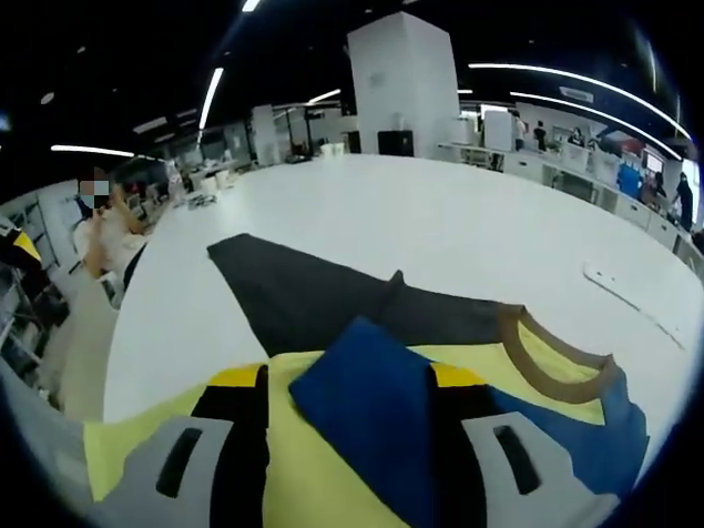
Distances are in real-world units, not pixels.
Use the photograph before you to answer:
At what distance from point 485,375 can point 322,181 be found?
0.70 m

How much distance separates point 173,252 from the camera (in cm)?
39.9

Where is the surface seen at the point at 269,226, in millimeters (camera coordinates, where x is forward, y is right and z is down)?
(432, -159, -72)

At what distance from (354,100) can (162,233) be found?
3.21 m

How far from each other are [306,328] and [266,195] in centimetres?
57.3

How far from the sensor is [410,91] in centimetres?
203.1

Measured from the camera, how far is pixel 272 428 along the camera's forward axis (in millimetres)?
121

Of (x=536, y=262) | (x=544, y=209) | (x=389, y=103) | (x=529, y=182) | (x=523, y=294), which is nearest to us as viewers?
(x=523, y=294)

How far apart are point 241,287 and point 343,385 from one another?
0.19m

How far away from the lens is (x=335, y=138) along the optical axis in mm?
5263

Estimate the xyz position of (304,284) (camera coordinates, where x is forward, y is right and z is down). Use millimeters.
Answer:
(262, -54, 23)

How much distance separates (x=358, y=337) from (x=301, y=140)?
6.17 m

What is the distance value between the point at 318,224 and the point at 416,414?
1.138 ft

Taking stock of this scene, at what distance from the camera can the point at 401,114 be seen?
2.27 metres

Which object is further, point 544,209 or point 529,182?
point 529,182

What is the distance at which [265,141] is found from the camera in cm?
491.8

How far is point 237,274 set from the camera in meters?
0.29

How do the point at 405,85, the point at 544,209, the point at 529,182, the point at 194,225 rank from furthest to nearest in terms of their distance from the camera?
the point at 405,85 → the point at 529,182 → the point at 194,225 → the point at 544,209

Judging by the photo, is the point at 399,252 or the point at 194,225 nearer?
the point at 399,252

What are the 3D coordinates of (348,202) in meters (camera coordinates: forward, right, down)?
(0.503, -0.007, -0.135)

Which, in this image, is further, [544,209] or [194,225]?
[194,225]

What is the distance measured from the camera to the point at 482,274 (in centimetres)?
24.4

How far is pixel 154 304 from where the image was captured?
249 millimetres
